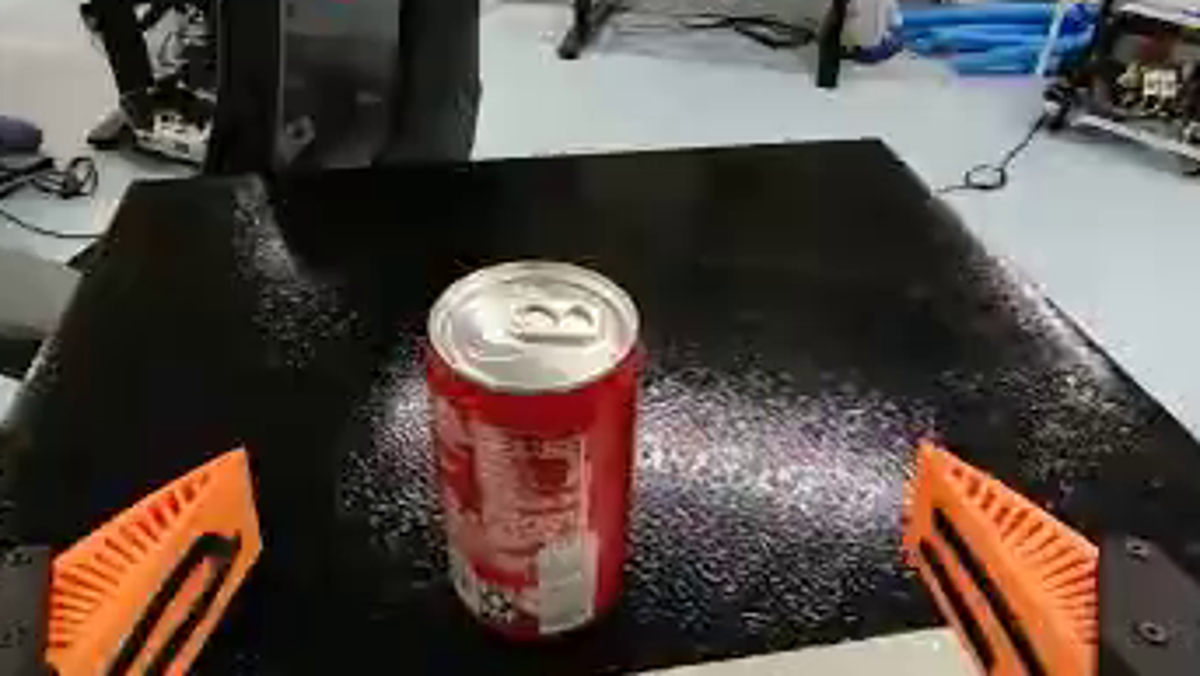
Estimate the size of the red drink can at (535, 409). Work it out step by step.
Actual span ~ 11.6 cm
Edges: (535, 260), (535, 639)
Span in the image = 639 - 260 = 379 px
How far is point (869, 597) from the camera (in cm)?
27.2
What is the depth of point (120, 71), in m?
2.267
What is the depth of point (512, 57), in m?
3.045
